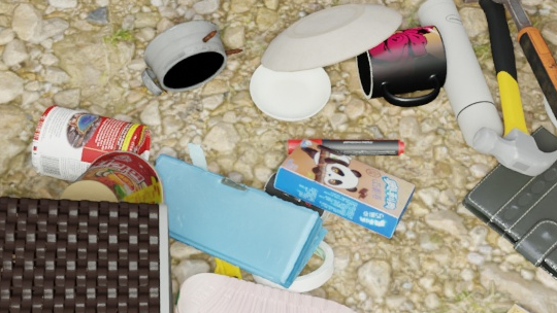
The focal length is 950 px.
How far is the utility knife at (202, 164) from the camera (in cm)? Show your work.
Opposite edges: (188, 143), (228, 276)
Physical size parallel to the image plane ≈ 16.6 cm
Apparent size = √((228 - 188)² + (276 - 143)²) = 139 px
Depth = focal length · physical size / apparent size = 950 · 16.6 / 139 = 113.5 cm
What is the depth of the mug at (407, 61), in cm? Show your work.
Opposite edges: (357, 66), (446, 66)
Physical size parallel to the image plane ≈ 11.3 cm
Apparent size = 446 - 357 = 89 px
Depth = focal length · physical size / apparent size = 950 · 11.3 / 89 = 120.6 cm
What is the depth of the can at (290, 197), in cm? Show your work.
Opposite edges: (270, 176), (321, 217)
Physical size parallel to the image plane ≈ 7.9 cm
Apparent size = √((321 - 270)² + (217 - 176)²) = 65 px
Depth = focal length · physical size / apparent size = 950 · 7.9 / 65 = 115.5 cm
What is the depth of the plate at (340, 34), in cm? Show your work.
Opposite edges: (260, 62), (401, 15)
Physical size parallel to the image plane ≈ 19.0 cm
Apparent size = √((401 - 260)² + (62 - 15)²) = 149 px
Depth = focal length · physical size / apparent size = 950 · 19.0 / 149 = 121.1 cm
